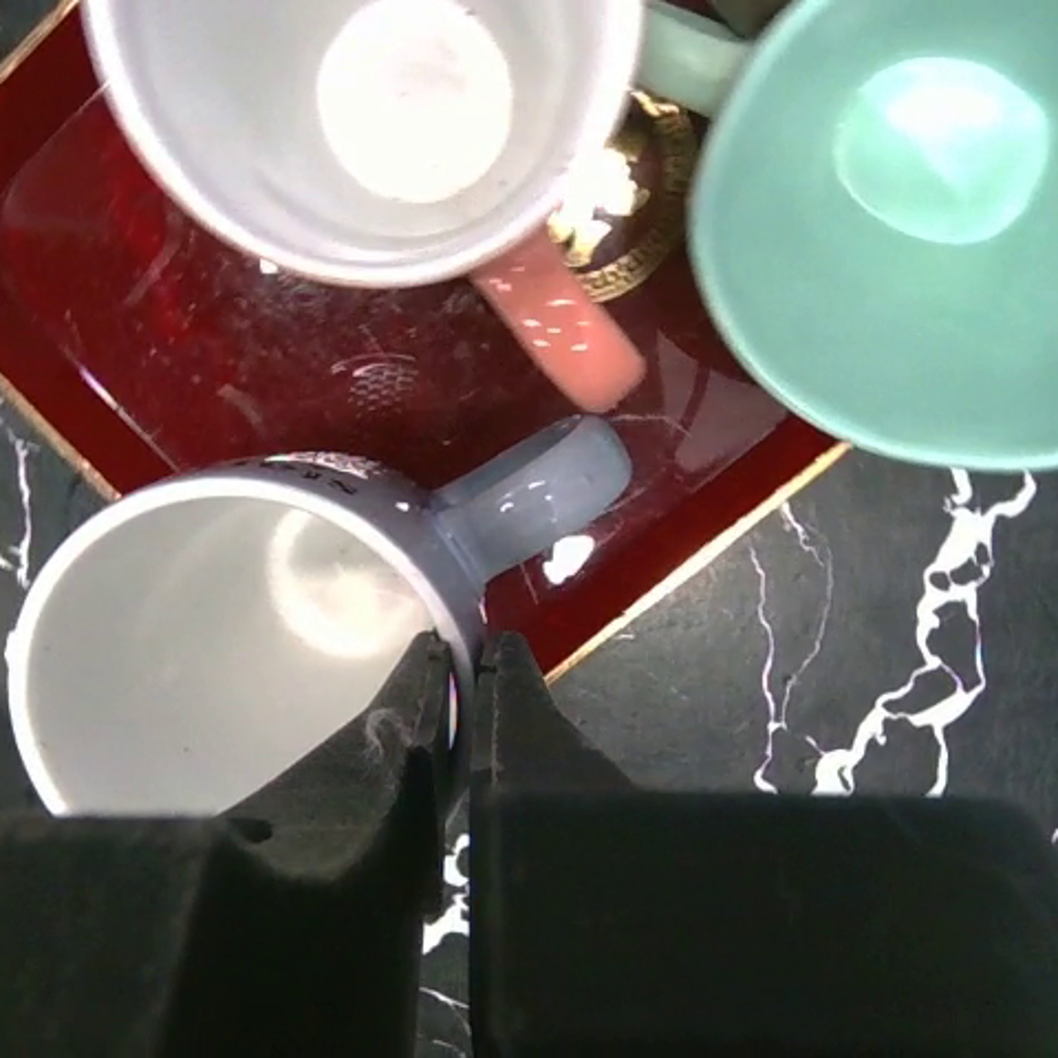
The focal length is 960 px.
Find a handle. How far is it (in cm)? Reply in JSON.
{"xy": [532, 497], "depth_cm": 15.7}
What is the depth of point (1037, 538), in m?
0.23
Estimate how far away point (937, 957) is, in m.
0.03
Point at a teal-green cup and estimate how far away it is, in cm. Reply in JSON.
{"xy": [1026, 197], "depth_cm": 19.6}
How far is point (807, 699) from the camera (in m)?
0.24
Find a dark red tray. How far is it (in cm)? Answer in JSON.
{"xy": [181, 358], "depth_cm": 21.5}
